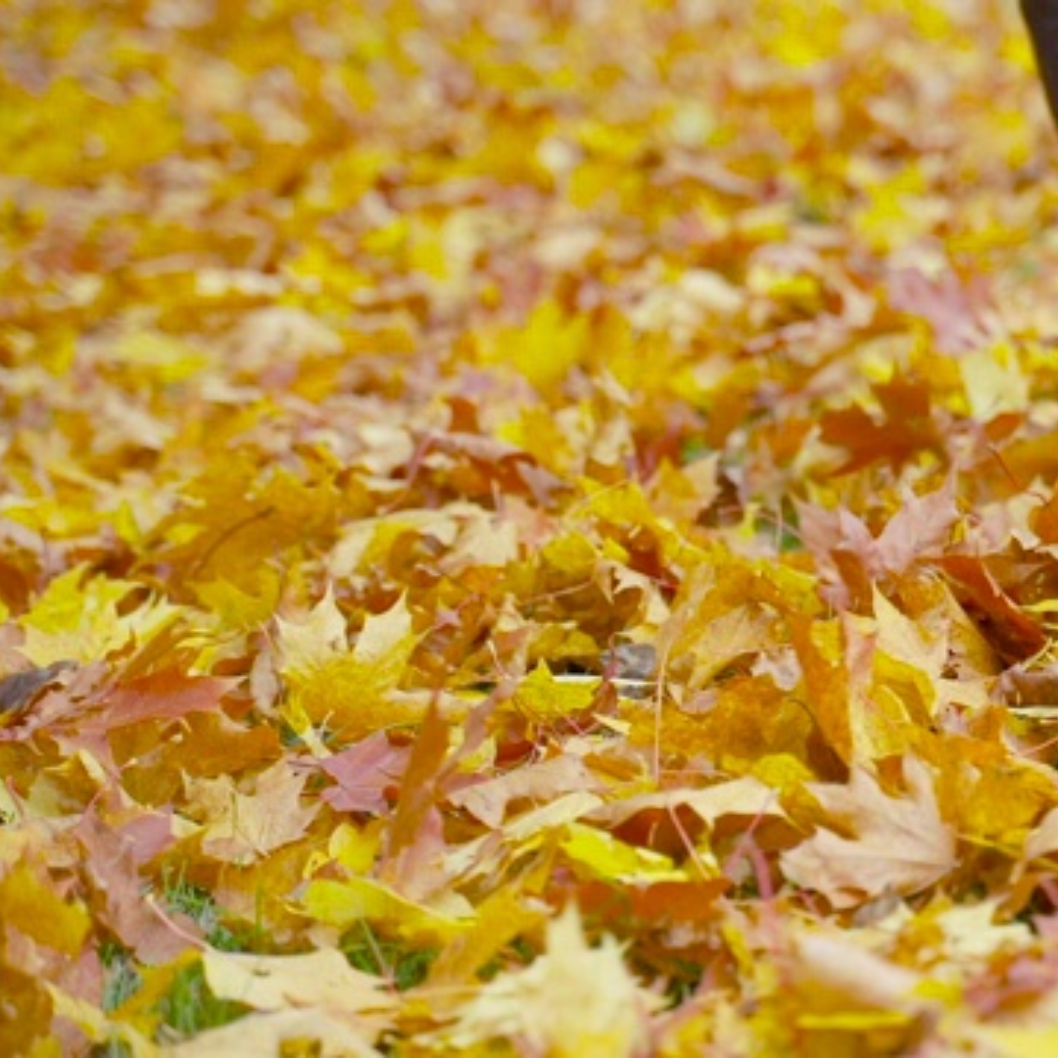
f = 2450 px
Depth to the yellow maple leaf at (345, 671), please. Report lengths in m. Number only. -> 1.84
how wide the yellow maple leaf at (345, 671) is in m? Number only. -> 0.11
